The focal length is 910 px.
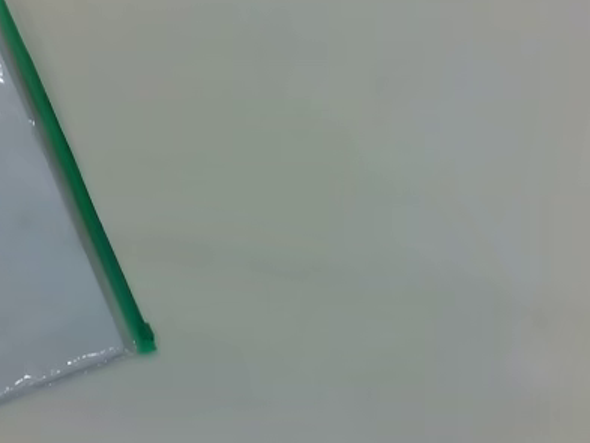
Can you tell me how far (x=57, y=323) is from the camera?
52.0 cm

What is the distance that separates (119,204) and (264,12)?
191 mm

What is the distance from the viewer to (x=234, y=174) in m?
0.586

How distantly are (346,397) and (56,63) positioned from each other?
307 millimetres

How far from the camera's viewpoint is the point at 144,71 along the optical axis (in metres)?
0.630

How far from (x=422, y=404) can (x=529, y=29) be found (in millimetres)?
300

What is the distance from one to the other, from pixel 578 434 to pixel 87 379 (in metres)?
0.271

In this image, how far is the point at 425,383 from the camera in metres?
0.517

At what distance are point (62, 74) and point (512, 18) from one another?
31.9 centimetres

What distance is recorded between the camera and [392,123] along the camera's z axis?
61.6 centimetres

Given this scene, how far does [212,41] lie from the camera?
2.125 ft

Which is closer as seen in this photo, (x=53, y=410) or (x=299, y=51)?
(x=53, y=410)

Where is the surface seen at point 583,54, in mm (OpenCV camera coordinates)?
(197, -114, 659)

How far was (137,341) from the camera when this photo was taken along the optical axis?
51.8 centimetres

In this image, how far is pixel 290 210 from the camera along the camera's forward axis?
0.574 metres

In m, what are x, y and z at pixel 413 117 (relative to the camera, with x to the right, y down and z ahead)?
(0.078, -0.068, 0.621)

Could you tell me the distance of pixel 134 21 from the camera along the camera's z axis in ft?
2.145

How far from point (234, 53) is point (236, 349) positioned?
0.743 feet

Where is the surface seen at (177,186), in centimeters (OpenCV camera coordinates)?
(-7.4, -2.2, 57.9)

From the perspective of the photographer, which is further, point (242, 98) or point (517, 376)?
point (242, 98)

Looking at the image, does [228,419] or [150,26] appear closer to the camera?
[228,419]
